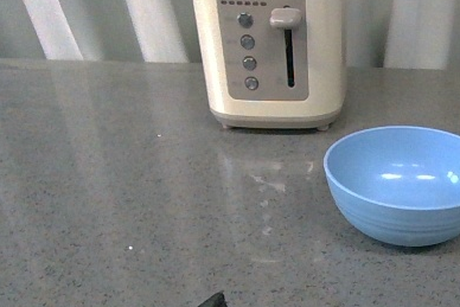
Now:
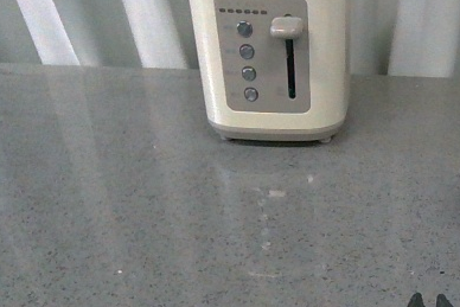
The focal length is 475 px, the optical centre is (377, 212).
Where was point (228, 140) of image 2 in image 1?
[229, 128]
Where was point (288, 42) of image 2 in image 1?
[287, 32]
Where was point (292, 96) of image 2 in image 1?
[291, 85]
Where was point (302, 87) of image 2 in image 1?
[301, 76]
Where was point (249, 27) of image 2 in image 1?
[249, 18]
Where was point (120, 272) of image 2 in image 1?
[130, 247]
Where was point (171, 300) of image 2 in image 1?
[179, 272]
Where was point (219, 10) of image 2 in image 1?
[221, 2]
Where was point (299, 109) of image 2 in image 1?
[298, 97]
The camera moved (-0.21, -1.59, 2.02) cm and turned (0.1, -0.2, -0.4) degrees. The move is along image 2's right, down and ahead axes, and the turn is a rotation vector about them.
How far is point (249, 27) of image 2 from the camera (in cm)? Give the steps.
In image 1: (249, 18)
Lens distortion: small
Corrected for the turn = (249, 18) rotated by (-0.1, 0.2, 0.4) degrees = (252, 18)
Parallax in y = 18 - 27 = -9 px, too small to triangulate
Estimated depth: about 43.1 cm
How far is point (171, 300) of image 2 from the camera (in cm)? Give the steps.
In image 1: (179, 272)
Lens distortion: small
Corrected for the turn = (179, 272) rotated by (-0.1, 0.2, 0.4) degrees = (180, 271)
Parallax in y = 271 - 300 = -29 px
Pixels from centre = 271 - 212 = 59 px
Depth = (focal length * move down - pixels from centre * move ahead) / parallax = (475 * (-1.59) - 59 * 2.02) / (-29) = (-755.25 - 119.18) / (-29) = -874.43 / (-29) = 30.2 cm
